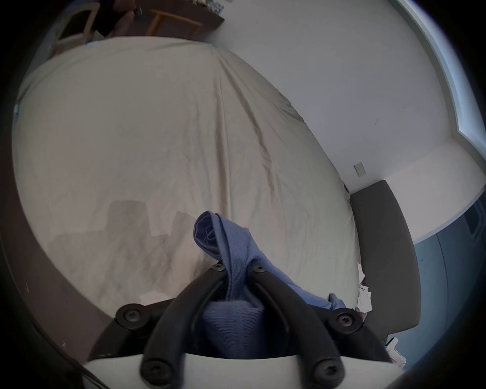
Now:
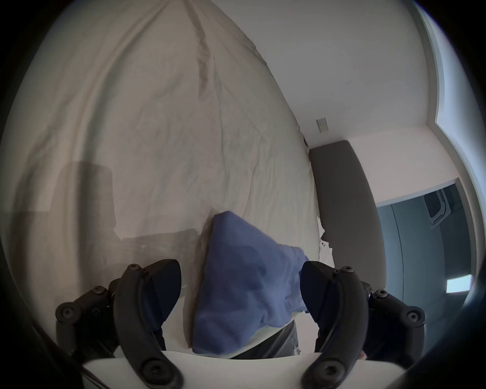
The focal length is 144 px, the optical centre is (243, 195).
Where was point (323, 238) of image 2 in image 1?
[363, 282]
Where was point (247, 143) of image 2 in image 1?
[299, 225]
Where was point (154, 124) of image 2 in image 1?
[254, 235]
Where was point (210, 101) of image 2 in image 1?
[277, 204]
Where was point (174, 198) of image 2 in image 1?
hidden
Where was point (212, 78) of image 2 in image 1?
[274, 180]
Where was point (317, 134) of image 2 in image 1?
[356, 179]
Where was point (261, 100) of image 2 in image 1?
[305, 175]
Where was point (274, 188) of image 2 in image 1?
[316, 252]
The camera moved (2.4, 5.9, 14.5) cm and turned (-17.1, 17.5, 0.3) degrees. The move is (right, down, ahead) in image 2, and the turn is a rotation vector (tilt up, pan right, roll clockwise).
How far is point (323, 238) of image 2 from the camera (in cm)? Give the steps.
Same point in image 1: (363, 282)
Lens distortion: too large to triangulate
Depth: about 97.6 cm
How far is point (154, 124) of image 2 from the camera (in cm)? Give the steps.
Same point in image 1: (254, 235)
Lens distortion: too large to triangulate
Depth: about 10.3 cm
